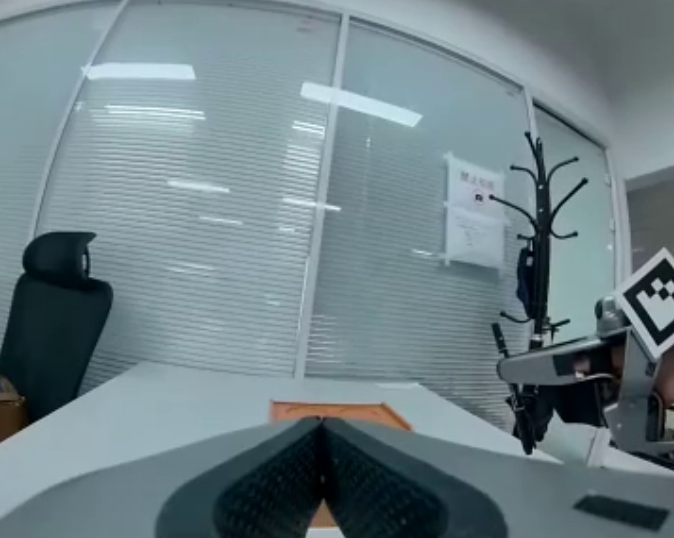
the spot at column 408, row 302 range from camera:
110 cm
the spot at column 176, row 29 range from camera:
97 cm
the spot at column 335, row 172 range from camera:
108 cm
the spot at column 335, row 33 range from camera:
114 cm
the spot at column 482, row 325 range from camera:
118 cm
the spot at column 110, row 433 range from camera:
38 cm
